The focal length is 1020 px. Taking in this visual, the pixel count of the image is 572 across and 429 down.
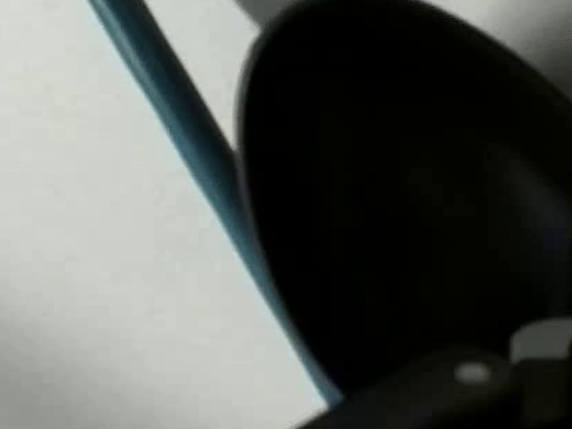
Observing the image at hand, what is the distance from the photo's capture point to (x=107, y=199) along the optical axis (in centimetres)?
22.3

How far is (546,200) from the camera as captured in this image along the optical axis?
17.2 centimetres

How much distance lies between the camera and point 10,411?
0.834ft

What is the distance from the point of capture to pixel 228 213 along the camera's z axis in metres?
0.182

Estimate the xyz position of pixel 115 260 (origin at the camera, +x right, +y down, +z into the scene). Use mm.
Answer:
(-36, 10, 229)

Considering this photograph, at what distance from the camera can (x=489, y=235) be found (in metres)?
0.174

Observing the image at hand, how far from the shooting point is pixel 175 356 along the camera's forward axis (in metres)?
0.236

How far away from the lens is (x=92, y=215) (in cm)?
22.5

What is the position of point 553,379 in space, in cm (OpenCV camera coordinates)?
(3.4, 2.1, 12.6)

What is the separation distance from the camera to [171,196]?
21.8 cm
